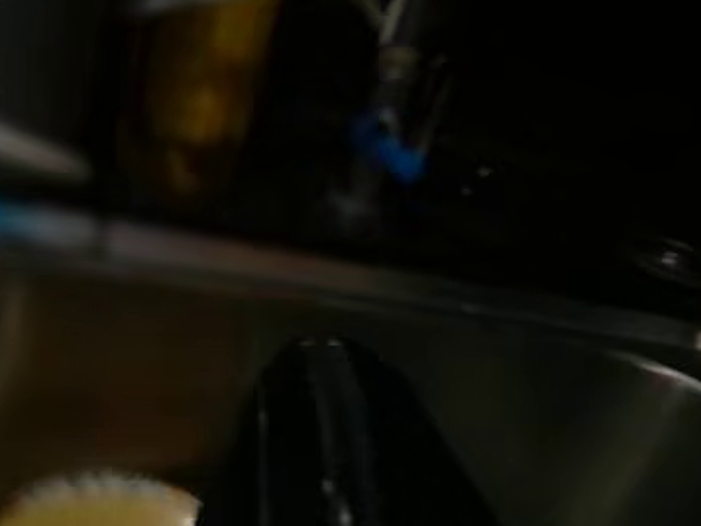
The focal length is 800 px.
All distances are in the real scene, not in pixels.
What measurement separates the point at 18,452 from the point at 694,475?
0.418 meters

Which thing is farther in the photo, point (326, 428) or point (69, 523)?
point (69, 523)

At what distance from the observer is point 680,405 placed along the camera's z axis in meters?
0.538

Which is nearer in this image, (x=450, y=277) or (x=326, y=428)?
(x=326, y=428)

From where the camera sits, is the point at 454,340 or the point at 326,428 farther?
the point at 454,340

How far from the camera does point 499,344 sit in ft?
1.708

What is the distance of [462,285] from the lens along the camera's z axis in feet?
1.748

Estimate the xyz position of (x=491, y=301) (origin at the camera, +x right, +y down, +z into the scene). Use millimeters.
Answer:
(90, 24, 533)

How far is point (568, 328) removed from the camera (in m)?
0.540

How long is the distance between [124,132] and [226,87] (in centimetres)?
7.4

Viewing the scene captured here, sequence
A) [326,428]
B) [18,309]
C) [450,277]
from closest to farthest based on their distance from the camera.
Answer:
1. [326,428]
2. [18,309]
3. [450,277]

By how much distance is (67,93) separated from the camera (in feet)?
1.407

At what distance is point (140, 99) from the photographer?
49.9cm

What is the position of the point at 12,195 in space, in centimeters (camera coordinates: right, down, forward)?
(-19.7, -4.0, 44.6)

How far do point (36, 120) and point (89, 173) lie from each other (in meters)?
0.042

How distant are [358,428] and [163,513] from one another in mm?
450

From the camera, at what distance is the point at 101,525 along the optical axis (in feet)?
1.531

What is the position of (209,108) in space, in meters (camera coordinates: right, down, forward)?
(-0.091, -0.099, 0.503)

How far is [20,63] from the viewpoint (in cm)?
40.3

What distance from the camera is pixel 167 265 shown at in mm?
463

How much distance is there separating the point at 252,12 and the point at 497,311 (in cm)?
24.2

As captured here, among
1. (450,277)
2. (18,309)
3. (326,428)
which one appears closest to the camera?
(326,428)

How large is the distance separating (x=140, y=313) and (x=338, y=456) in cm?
40.2
